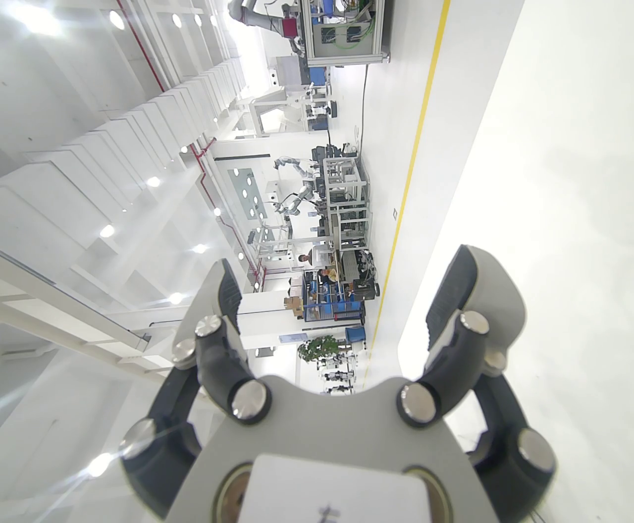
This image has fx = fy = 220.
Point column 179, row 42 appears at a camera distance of 5.13 m.
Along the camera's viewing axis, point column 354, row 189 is 4.09 m out.
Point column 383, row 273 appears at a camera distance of 3.65 m.
